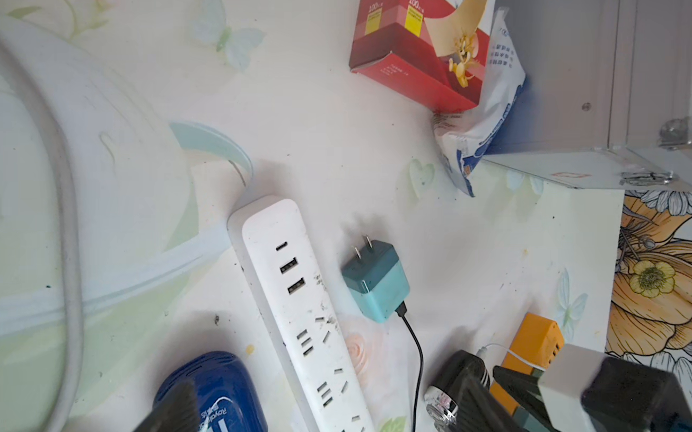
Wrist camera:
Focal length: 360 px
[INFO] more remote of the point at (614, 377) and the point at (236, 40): The point at (236, 40)
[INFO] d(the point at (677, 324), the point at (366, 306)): 618 mm
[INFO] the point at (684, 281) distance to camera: 602 mm
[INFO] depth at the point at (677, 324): 604 mm
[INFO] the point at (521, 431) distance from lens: 79 mm
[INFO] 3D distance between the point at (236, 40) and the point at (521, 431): 226 mm
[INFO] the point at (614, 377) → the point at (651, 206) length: 614 mm
